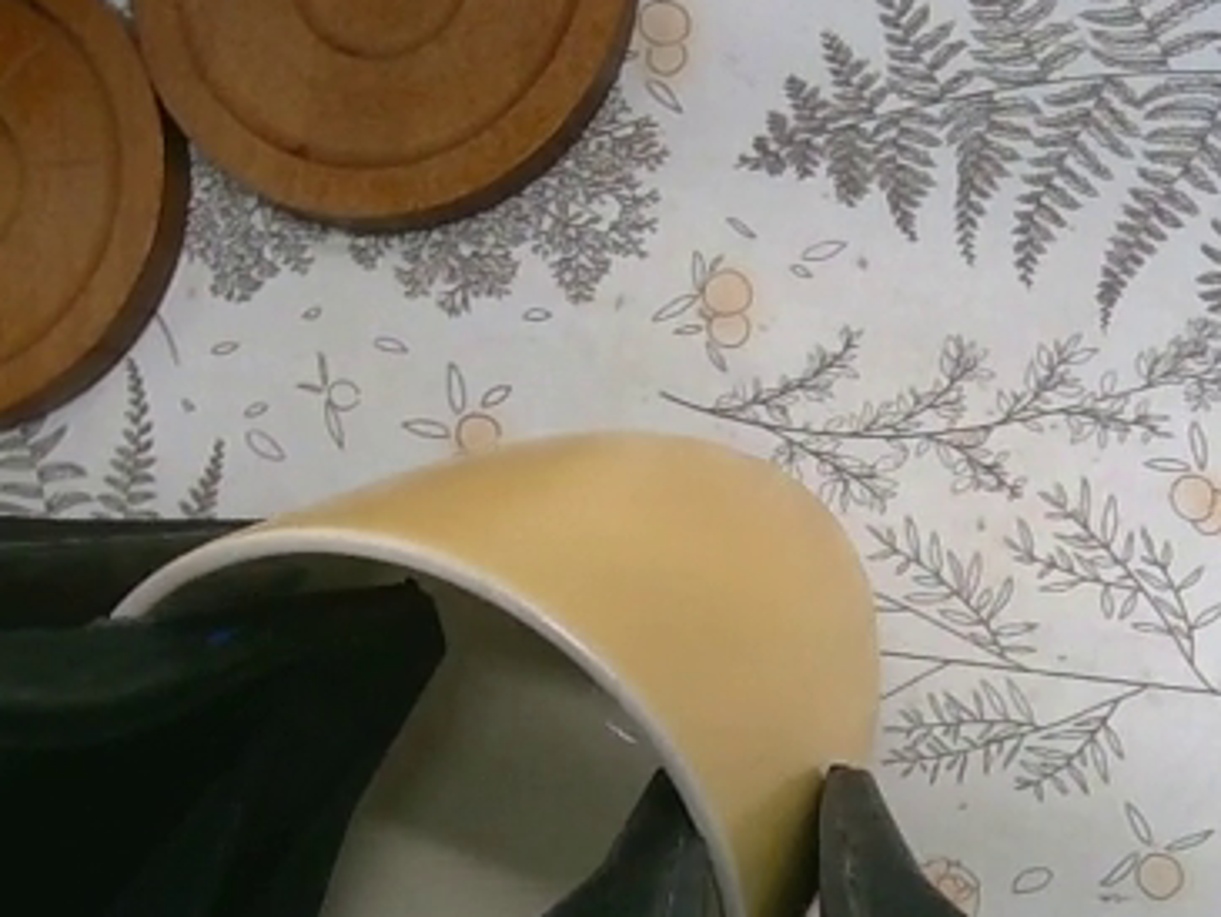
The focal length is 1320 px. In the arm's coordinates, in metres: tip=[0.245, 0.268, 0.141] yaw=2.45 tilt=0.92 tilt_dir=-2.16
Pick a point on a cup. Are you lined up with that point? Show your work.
Cup: pixel (643, 570)
Going straight down, the gripper lands at: (768, 802)
Offset right in the picture ~ -0.011 m
Offset up in the picture ~ 0.024 m
Picture right, in the arm's axes = (cos(yaw), sin(yaw)) = (cos(2.45), sin(2.45)) = (-0.770, 0.638)
Picture up, in the arm's axes = (-sin(yaw), cos(yaw)) = (-0.638, -0.770)
Move = offset right * picture right + offset up * picture up = -0.011 * (-0.770, 0.638) + 0.024 * (-0.638, -0.770) = (-0.007, -0.025) m
New position = tip + move = (0.245, 0.268) + (-0.007, -0.025) = (0.238, 0.243) m
Distance to move = sqrt((-0.007)**2 + (-0.025)**2) = 0.026 m
Lined up (within 0.02 m)? 0.026 >= 0.02, so no
